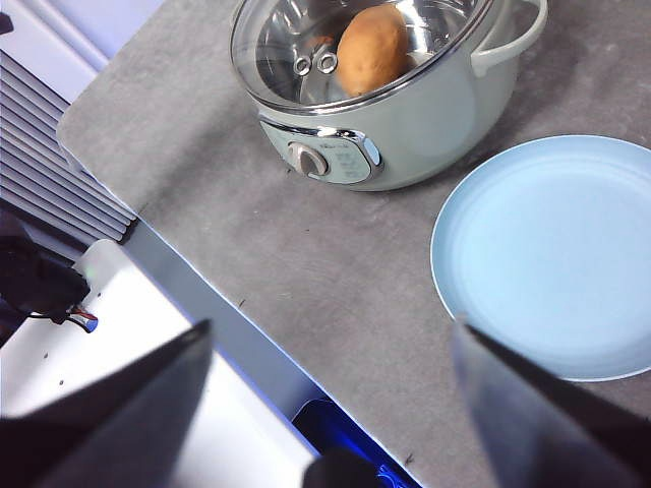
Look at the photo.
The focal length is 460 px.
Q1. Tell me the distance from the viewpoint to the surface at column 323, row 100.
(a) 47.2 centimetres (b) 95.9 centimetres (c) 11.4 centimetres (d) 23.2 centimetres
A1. a

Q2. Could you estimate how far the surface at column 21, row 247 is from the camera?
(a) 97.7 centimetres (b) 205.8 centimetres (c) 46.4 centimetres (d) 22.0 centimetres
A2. c

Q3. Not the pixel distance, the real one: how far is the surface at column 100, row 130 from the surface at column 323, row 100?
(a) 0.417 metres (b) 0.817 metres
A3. a

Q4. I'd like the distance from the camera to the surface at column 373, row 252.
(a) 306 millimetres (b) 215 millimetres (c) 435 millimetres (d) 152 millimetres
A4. c

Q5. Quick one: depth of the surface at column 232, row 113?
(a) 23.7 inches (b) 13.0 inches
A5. a

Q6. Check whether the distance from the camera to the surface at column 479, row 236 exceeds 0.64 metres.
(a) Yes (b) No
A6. b

